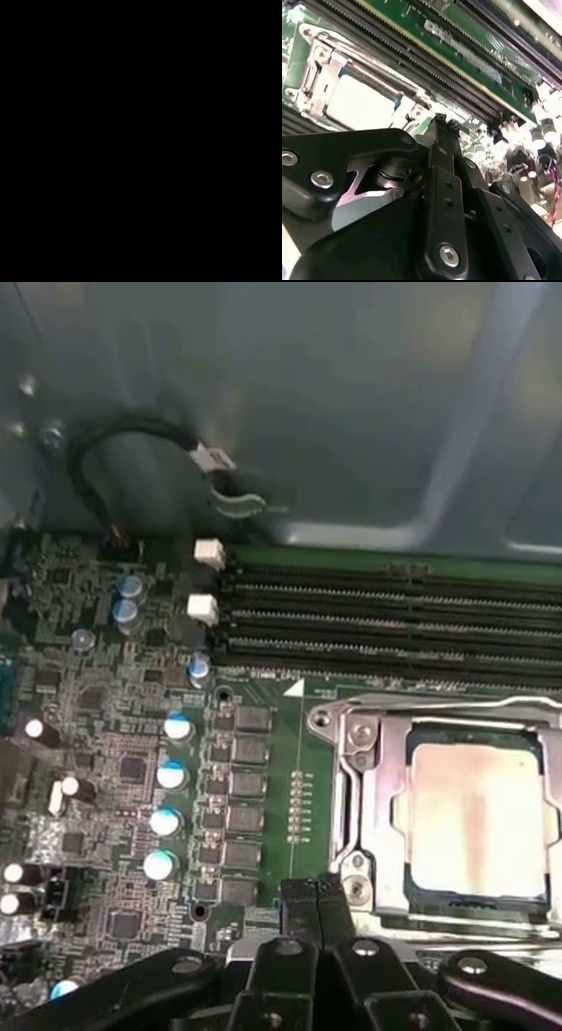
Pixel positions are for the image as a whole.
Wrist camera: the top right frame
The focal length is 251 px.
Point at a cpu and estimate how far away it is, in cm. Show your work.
Position in the image: (363, 100)
Opposite edges: (333, 93), (390, 122)
Span in the image = sqrt((390 - 333)**2 + (122 - 93)**2) = 64 px
Real span ~ 4.2 cm
Depth = focal length * real span / span in the image = 251 * 4.2 / 64 = 16.5 cm
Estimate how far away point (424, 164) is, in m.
0.110
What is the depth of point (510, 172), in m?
0.191
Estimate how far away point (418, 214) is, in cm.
8.0
